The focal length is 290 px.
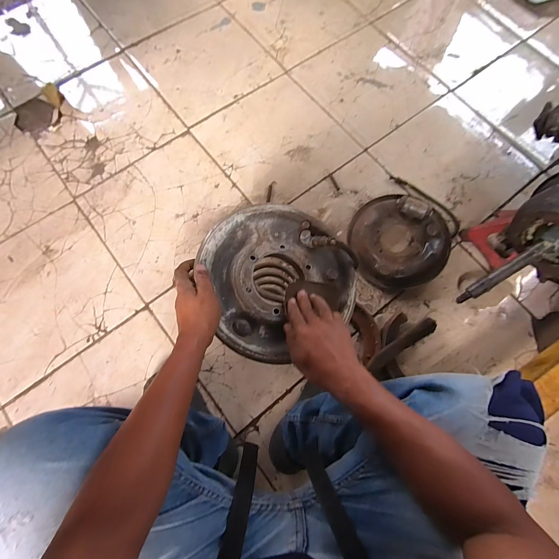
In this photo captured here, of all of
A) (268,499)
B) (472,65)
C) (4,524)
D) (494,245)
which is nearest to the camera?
(4,524)

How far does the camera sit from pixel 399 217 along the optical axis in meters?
0.83

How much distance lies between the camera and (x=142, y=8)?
1071mm

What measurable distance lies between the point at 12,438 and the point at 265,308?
33.0cm

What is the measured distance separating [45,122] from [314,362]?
1.16 m

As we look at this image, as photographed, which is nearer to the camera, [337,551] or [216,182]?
[337,551]

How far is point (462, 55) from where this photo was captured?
1.04 m

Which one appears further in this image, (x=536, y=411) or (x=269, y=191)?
(x=269, y=191)

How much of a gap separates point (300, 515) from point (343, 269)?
36.6 centimetres

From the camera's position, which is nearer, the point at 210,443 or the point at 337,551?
the point at 337,551

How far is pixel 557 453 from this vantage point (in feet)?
2.32

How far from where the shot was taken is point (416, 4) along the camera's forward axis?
1094mm

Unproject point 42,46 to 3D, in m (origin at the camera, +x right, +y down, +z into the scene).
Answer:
(-0.836, -0.822, 1.023)

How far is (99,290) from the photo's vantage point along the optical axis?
0.79 m

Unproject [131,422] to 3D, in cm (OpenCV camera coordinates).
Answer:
(-16.5, 15.9, 32.2)

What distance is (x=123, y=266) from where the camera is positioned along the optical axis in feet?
2.67

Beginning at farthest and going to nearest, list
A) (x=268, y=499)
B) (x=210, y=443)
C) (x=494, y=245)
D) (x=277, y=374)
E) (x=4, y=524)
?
1. (x=494, y=245)
2. (x=277, y=374)
3. (x=210, y=443)
4. (x=268, y=499)
5. (x=4, y=524)

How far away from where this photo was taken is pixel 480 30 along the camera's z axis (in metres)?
1.08

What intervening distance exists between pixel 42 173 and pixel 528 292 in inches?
58.39

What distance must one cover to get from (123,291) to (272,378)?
467mm

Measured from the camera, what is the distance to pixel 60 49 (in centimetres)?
102.3

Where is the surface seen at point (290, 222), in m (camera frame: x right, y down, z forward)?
(0.020, -0.105, 0.531)

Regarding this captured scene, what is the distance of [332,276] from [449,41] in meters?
1.15
